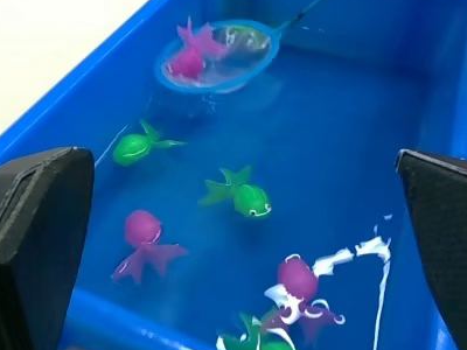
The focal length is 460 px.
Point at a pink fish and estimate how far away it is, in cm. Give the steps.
Pixel: (141, 224)
Opposite edges: (112, 277), (161, 231)
Apparent size = √((161 − 112)² + (277 − 231)²) = 67 px
Physical size ≈ 3.3 cm
Distance = focal length × physical size ÷ apparent size = 460 × 3.3 ÷ 67 = 22.7 cm
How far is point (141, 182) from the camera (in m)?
0.255
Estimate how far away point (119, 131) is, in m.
0.265
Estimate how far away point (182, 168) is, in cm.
26.2
